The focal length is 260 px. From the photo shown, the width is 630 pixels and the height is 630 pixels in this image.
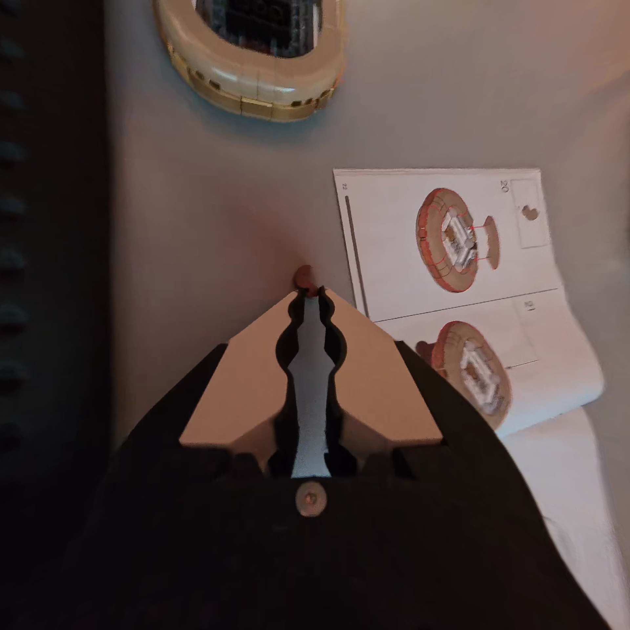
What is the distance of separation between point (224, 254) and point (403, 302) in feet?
0.373

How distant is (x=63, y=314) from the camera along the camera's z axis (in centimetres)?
11.1

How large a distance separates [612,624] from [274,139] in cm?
42.1

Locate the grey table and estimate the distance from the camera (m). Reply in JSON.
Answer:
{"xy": [204, 204], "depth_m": 0.145}

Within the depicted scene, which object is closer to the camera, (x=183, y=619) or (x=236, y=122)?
(x=183, y=619)

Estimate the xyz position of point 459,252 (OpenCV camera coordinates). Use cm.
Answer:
(10.3, -4.4, 18.8)

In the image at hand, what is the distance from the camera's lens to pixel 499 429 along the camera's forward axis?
0.173 m

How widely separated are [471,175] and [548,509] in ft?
0.821

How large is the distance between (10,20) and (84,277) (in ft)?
0.351

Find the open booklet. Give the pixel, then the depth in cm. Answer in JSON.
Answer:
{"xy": [443, 289], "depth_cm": 18.2}

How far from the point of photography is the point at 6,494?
9.9 cm

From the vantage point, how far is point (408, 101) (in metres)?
0.184

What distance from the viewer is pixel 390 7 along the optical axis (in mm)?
184

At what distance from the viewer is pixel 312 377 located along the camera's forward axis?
0.155 m

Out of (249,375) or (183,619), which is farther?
(249,375)

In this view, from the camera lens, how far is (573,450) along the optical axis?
20.2 centimetres

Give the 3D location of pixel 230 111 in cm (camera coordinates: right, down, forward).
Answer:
(-4.6, -11.2, 14.5)

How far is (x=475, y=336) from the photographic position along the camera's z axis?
18.2cm
